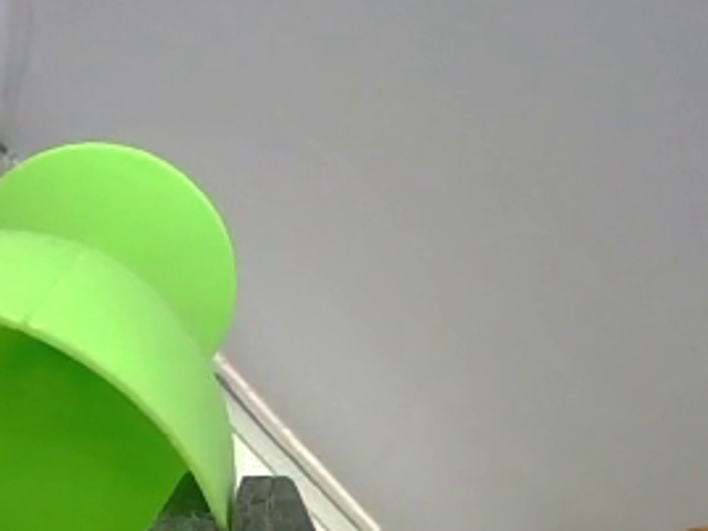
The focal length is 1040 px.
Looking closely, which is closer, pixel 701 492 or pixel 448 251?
pixel 701 492

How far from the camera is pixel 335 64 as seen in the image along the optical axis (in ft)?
2.290

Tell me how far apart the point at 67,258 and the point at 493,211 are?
20.01 inches

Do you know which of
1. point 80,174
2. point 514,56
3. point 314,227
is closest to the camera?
point 80,174

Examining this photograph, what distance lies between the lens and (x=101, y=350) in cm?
12.7

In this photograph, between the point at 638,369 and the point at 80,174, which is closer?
the point at 80,174

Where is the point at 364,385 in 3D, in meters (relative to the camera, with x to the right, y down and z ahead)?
(0.007, 0.090, 0.776)

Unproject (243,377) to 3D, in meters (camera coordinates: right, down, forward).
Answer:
(-0.095, 0.096, 0.877)

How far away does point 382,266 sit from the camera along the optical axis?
0.726m

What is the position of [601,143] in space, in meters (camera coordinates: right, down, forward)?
(0.134, -0.065, 0.582)

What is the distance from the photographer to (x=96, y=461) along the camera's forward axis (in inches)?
7.17

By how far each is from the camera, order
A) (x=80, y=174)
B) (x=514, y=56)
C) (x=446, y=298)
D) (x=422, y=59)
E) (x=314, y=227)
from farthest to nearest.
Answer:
(x=314, y=227)
(x=446, y=298)
(x=422, y=59)
(x=514, y=56)
(x=80, y=174)

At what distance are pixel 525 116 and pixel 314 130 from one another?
0.174m

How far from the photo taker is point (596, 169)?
58.8 cm

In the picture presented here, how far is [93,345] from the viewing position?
0.127m

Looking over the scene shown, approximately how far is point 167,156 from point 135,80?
2.60 inches

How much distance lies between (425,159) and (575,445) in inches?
8.05

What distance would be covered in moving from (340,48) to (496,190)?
0.143m

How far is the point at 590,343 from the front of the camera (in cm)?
62.6

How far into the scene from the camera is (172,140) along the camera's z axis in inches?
33.23

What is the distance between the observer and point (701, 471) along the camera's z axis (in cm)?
60.1

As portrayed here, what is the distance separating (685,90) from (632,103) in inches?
1.17

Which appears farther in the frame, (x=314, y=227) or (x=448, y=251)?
(x=314, y=227)
